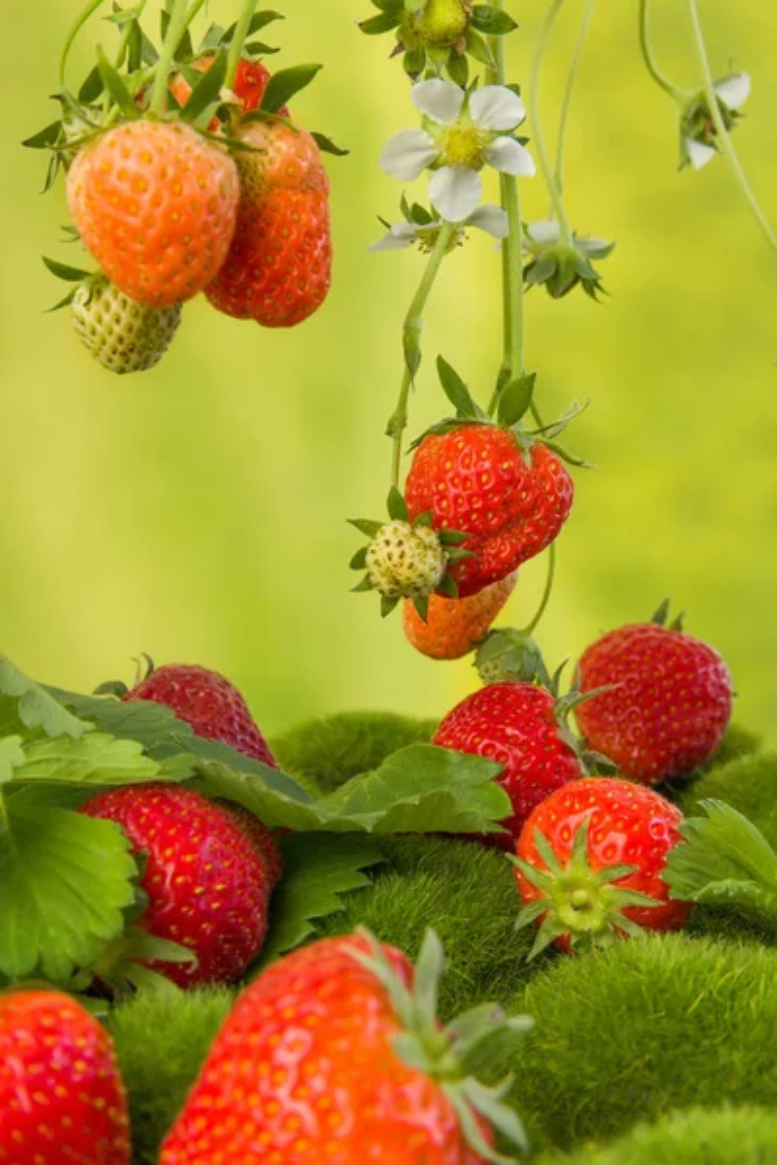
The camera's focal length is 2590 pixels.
Comparing the thin green stem at pixel x=414, y=344 and the pale orange strawberry at pixel x=156, y=208, the smaller distance from the camera belongs to the pale orange strawberry.
The photo places the green unripe strawberry at pixel x=121, y=327 at a depth of 490 mm.
The camera's distance to the red strawberry at pixel x=276, y=230 comes out to 480 mm.
Pixel x=484, y=548 has a depth from the camera of 529 mm.
The distance from the camera to the dark red strawberry at pixel x=195, y=878 is 469 mm.
The range from the camera to pixel x=552, y=711 is 554 mm.
The camera sees pixel x=574, y=866 at a depth of 492 mm.
